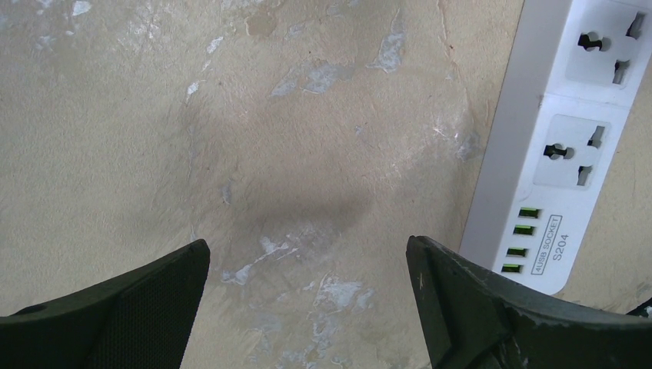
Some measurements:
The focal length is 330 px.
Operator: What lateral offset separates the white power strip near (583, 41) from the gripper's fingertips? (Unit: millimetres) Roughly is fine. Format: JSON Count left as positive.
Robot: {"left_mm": -121}
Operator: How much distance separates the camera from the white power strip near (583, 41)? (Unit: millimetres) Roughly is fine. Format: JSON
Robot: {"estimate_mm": 146}
